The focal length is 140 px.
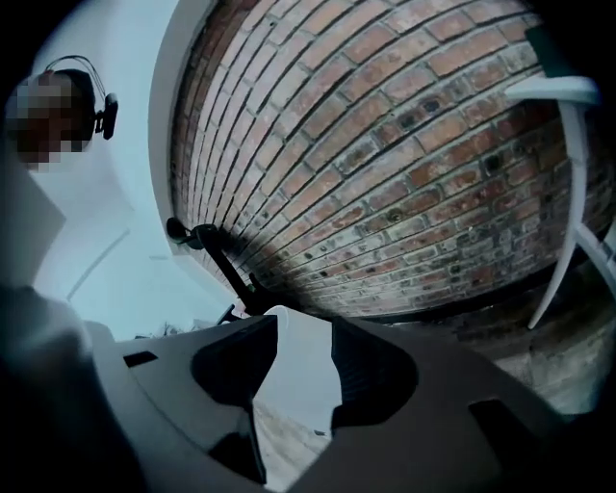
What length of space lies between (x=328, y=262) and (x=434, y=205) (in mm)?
411

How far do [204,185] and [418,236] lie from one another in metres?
0.880

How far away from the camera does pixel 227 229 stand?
743 millimetres

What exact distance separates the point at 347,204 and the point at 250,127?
36.5 cm

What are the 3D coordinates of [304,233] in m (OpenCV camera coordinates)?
(-0.007, -0.046, 0.535)

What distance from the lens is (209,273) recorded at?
1.633 meters

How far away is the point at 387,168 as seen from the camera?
292 mm

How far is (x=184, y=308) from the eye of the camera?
1.355 metres

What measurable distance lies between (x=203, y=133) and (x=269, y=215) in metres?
0.417

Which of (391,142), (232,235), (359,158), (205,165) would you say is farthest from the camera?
(232,235)

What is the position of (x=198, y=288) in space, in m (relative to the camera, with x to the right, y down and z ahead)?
(-1.327, 0.522, 1.527)

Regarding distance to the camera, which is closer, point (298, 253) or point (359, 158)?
point (359, 158)

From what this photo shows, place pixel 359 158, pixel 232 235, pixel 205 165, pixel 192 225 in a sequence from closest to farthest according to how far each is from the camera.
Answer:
pixel 359 158 → pixel 205 165 → pixel 232 235 → pixel 192 225

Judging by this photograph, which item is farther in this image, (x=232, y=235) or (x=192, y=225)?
(x=192, y=225)

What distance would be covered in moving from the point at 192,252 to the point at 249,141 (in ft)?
5.261

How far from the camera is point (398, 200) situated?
32.8 cm

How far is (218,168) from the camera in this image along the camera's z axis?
0.485 metres

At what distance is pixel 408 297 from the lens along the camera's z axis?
1.771ft

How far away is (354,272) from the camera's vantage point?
1.861 feet

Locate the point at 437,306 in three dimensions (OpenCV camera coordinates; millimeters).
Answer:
(598, 277, 506)

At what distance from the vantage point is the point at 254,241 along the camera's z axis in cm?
70.2

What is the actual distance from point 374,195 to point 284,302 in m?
0.712

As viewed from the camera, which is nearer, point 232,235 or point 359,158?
point 359,158
